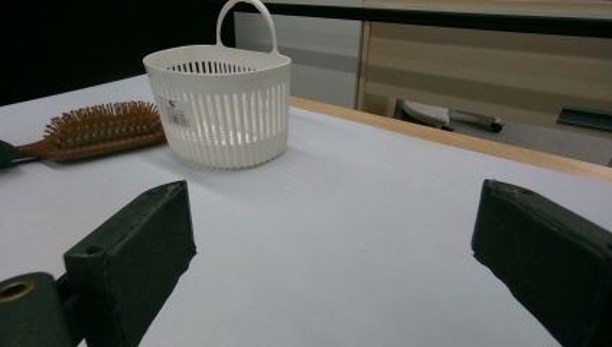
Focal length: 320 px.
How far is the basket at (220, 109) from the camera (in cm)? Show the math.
Real size ≈ 13.8 cm
Edges: (159, 109), (291, 67)
Size in pixels = √((291 − 159)² + (109 − 67)²) = 139 px
Depth = focal length × real size / size in pixels = 320 × 13.8 / 139 = 31.8 cm
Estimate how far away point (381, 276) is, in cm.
20.9
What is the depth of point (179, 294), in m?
0.196
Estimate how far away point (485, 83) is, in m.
1.244
